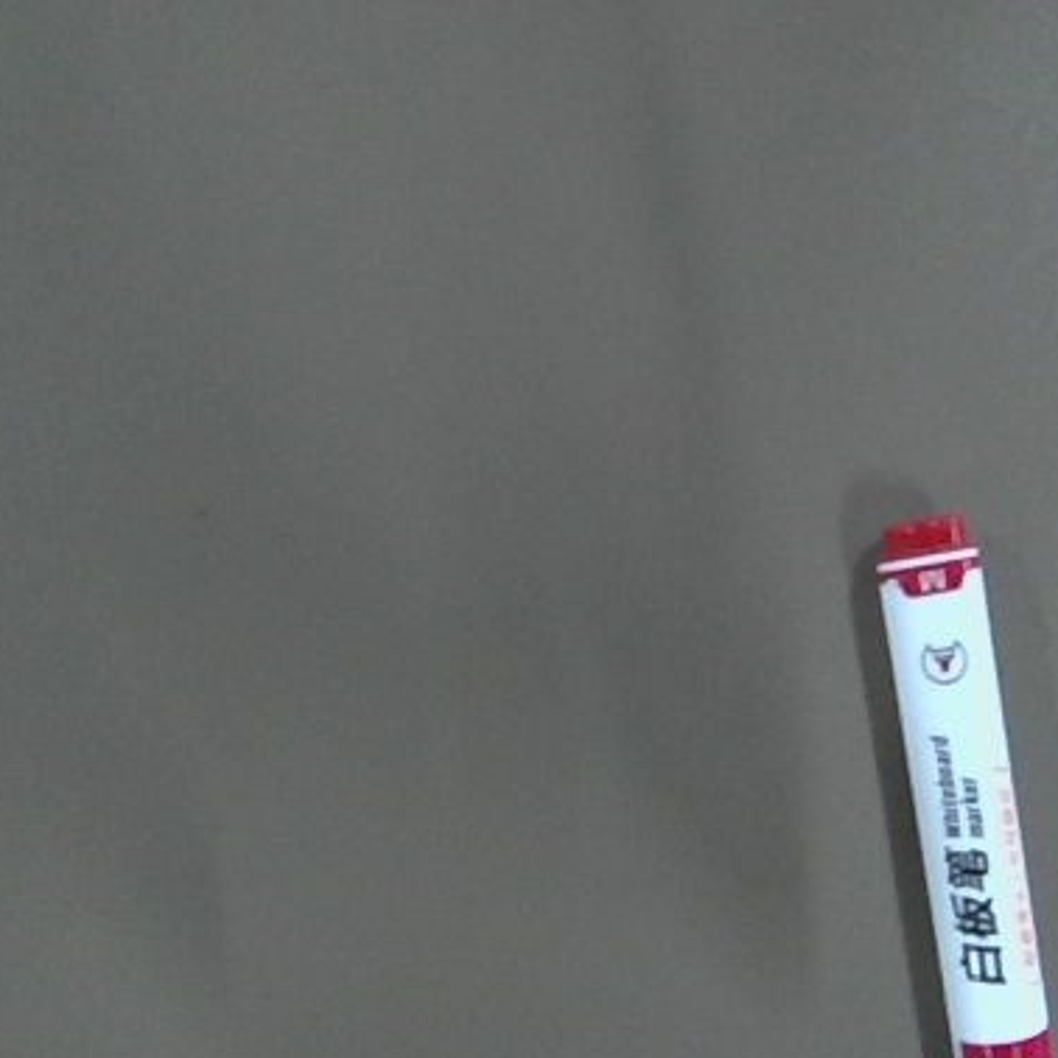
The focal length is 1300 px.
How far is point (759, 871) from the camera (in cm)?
21.4
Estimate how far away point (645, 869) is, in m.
0.213
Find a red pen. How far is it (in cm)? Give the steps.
Location: (930, 575)
Opposite edges: (938, 942), (1035, 926)
Size in pixels = sqrt((1035 - 938)^2 + (942 - 926)^2) = 98 px
Real size ≈ 1.5 cm
Distance = focal length * real size / size in pixels = 1300 * 1.5 / 98 = 19.9 cm
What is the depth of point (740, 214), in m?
0.207
